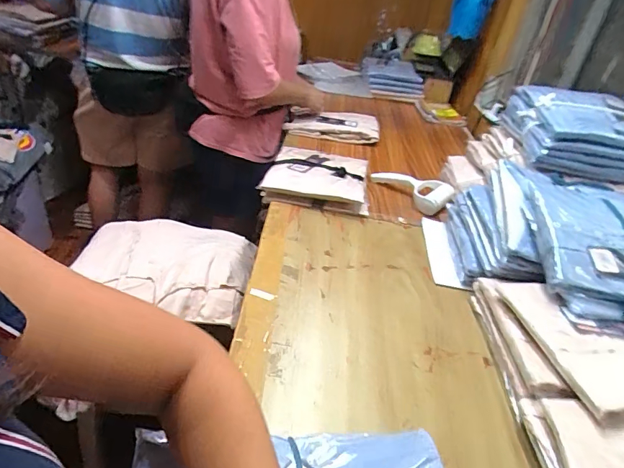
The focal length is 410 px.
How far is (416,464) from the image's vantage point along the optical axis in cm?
36.2

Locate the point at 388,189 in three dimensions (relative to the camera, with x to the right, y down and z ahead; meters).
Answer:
(0.182, -0.108, 0.988)

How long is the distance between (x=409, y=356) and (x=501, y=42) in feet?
4.50

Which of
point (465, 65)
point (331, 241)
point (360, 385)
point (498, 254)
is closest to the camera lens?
point (360, 385)

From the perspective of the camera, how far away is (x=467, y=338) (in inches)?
23.74

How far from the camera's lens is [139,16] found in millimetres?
1252

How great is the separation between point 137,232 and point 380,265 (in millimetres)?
651

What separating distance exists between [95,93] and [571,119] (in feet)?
4.70

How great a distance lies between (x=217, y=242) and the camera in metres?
1.03

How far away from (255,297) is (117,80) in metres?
1.16

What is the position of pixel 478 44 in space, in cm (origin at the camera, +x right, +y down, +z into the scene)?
(65.1, -74.0, 160.9)

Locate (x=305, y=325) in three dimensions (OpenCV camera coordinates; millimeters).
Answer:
(-9, 128, 575)

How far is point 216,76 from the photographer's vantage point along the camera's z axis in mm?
1067

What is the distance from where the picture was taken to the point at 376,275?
0.69 metres

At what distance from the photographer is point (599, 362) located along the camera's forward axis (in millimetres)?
476

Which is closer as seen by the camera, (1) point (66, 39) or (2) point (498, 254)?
(2) point (498, 254)

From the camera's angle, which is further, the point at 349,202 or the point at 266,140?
the point at 266,140

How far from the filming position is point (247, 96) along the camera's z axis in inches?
40.56

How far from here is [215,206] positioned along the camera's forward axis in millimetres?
1710

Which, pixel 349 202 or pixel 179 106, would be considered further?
pixel 179 106

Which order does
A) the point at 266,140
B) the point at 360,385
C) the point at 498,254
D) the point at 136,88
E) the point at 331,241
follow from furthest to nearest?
the point at 136,88
the point at 266,140
the point at 331,241
the point at 498,254
the point at 360,385

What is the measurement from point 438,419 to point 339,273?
268 millimetres

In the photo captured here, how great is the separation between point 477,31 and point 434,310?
131.7cm
